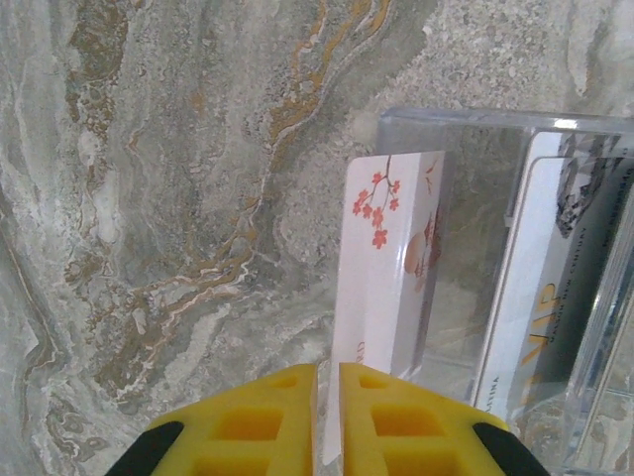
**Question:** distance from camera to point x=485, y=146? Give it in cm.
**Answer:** 14.1 cm.

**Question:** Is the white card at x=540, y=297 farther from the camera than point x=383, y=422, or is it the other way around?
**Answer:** The white card at x=540, y=297.

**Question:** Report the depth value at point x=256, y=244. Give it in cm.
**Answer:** 18.0 cm.

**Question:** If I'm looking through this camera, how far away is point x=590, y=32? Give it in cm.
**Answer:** 12.6 cm.

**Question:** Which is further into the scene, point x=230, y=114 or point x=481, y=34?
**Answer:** Point x=230, y=114.

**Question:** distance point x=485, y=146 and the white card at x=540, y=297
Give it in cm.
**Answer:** 6.0 cm.

